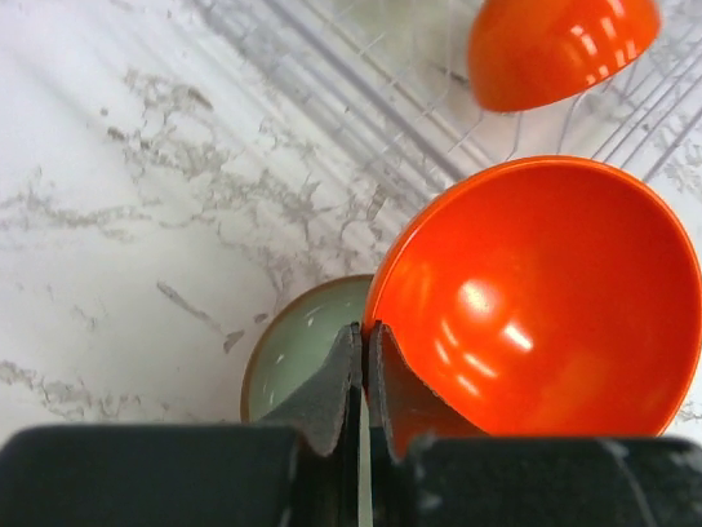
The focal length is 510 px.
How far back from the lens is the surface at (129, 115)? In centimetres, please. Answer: It's about 33.5 centimetres away.
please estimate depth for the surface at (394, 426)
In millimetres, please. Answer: The surface at (394, 426) sits about 75 millimetres away.
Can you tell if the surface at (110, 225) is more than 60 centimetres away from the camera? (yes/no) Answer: No.
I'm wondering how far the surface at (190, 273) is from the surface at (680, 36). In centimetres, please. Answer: The distance is about 42.6 centimetres.
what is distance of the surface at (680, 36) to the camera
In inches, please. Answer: 15.9 inches from the camera.
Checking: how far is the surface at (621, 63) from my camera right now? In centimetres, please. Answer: It's 25.7 centimetres away.
